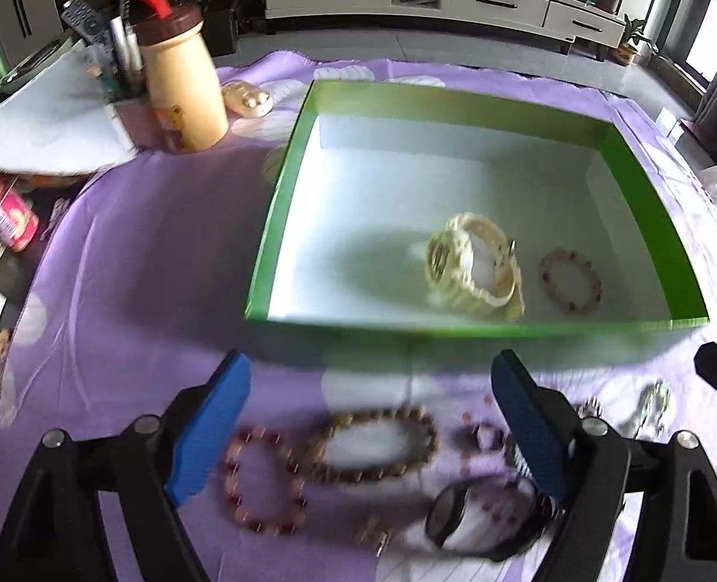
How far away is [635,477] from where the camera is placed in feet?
0.196

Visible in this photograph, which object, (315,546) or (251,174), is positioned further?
(251,174)

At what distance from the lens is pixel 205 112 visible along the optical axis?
11.36 inches

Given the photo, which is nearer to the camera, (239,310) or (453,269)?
(453,269)

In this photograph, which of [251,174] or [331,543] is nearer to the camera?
[331,543]

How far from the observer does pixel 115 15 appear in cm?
22.9

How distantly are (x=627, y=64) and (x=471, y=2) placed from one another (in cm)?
131.6

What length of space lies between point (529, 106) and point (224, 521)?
37.1 centimetres

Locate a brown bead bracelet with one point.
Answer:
(373, 445)

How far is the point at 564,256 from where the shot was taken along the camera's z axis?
0.834 ft

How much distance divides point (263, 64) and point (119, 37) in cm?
19.4

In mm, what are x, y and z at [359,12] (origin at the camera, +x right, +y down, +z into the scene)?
(-4, -1316, 1334)

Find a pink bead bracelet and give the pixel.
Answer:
[570, 284]

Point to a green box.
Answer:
(276, 214)

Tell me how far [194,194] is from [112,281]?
0.343 ft

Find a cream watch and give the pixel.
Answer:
[473, 266]

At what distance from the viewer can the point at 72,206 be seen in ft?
0.874

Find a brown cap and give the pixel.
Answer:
(168, 27)

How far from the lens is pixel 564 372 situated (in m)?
0.212

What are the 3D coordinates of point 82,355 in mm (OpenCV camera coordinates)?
(-204, 53, 206)

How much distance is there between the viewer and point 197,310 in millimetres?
230

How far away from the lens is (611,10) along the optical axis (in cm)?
126.9

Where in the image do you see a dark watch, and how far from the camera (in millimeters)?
(481,515), 171 millimeters
